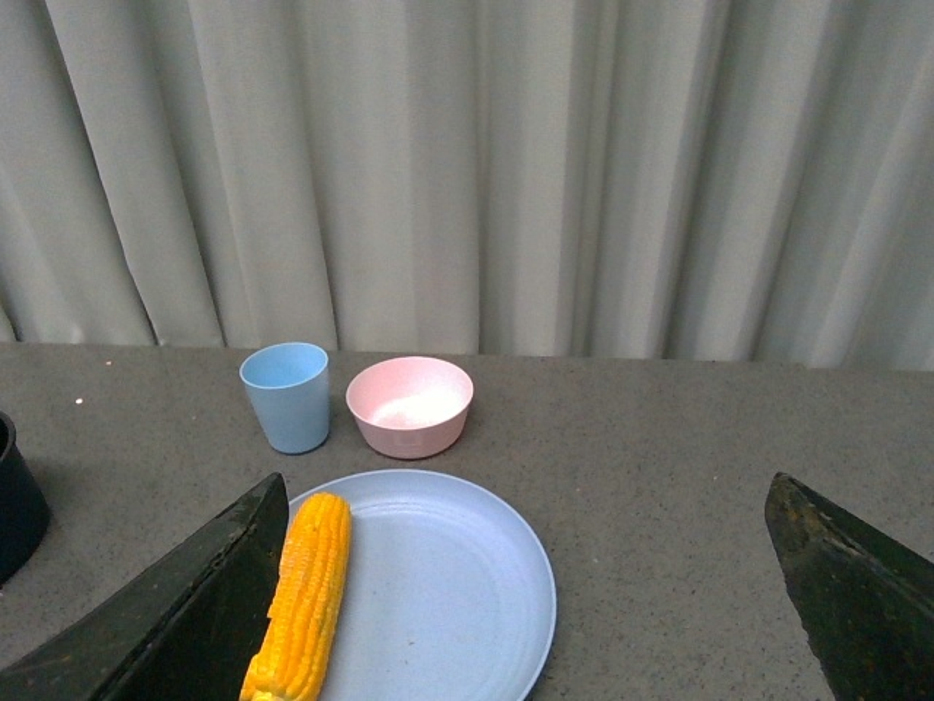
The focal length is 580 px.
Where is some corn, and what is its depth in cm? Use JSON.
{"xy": [286, 671], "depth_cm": 31.1}
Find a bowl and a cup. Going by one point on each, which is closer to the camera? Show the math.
Bowl: at (406, 402), depth ≈ 59.5 cm
Cup: at (294, 427), depth ≈ 51.7 cm
Compare the depths: 51.7 < 59.5
Answer: cup
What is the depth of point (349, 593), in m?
0.401
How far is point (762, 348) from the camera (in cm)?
70.0
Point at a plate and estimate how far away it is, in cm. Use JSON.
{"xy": [448, 609], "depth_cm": 39.1}
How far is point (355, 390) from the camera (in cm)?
55.7
